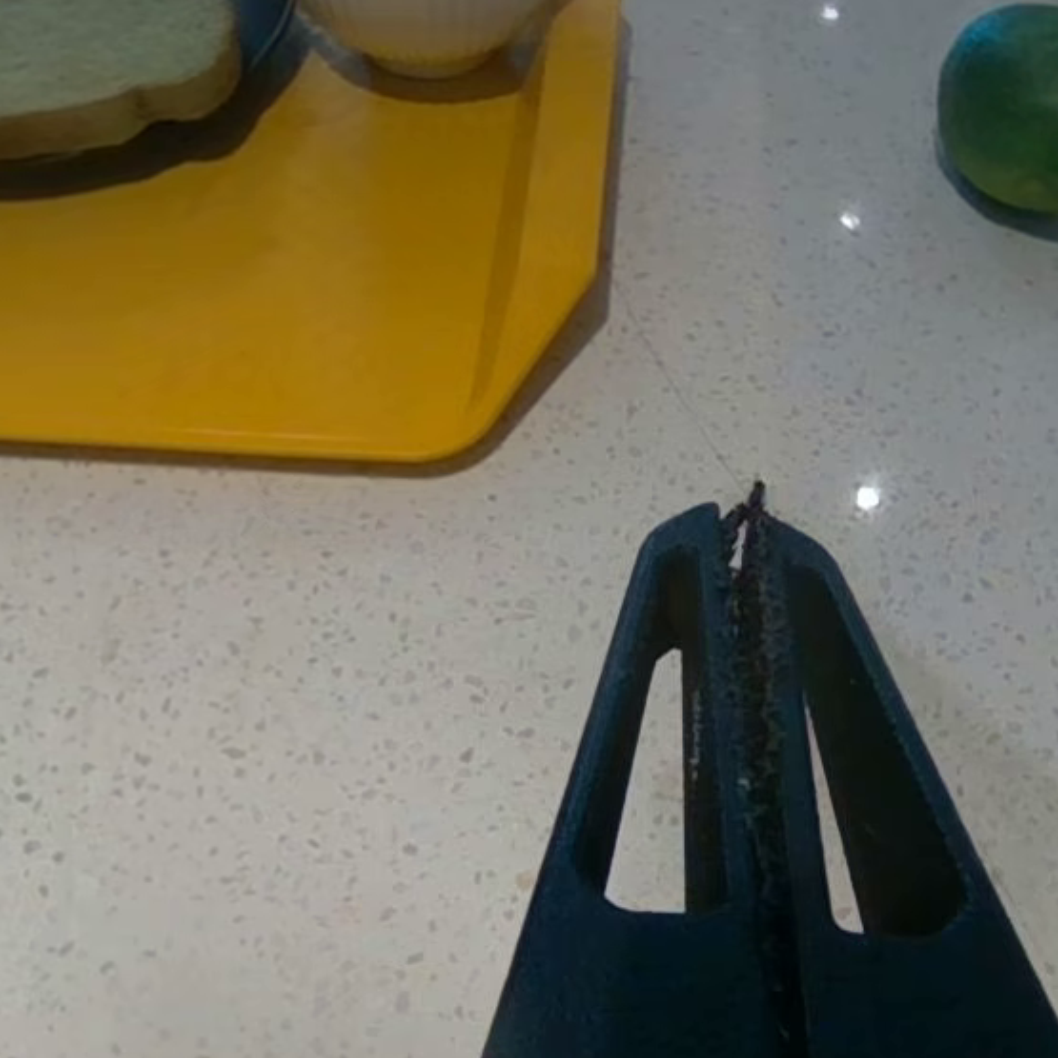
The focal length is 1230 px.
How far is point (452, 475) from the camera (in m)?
0.388
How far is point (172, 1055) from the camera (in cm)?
29.6
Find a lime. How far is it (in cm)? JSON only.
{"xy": [1041, 107], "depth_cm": 41.3}
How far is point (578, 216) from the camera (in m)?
0.407
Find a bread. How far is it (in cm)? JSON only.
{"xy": [25, 63], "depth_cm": 43.4}
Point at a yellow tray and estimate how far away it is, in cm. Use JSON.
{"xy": [288, 302], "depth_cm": 42.2}
